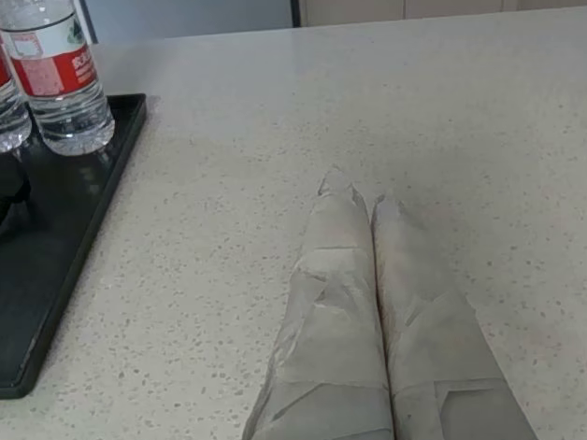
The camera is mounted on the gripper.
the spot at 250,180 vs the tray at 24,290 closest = tray at 24,290
